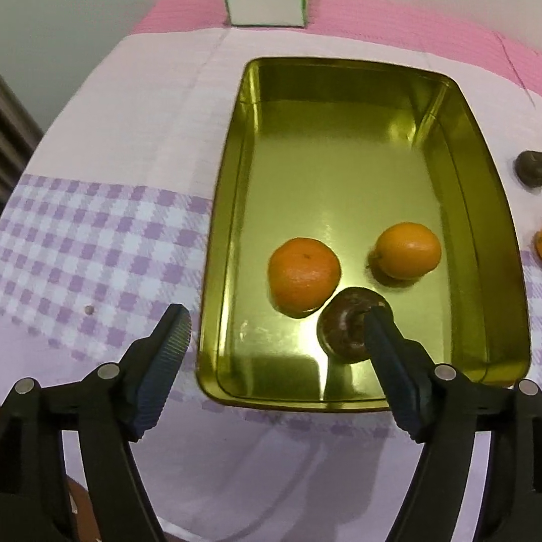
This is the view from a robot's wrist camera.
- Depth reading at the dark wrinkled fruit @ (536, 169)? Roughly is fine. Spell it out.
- twenty centimetres
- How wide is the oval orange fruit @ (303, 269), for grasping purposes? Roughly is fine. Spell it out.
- four centimetres
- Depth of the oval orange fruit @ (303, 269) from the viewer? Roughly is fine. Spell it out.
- sixteen centimetres
